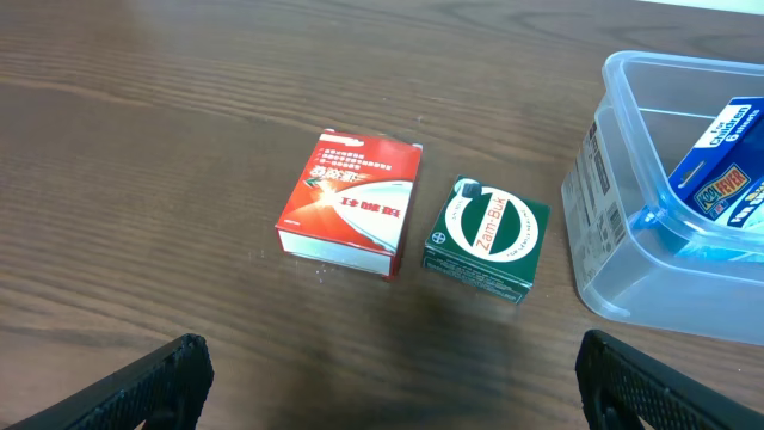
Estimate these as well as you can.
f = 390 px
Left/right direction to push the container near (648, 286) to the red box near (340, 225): left.
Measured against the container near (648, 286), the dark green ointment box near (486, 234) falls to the left in the image.
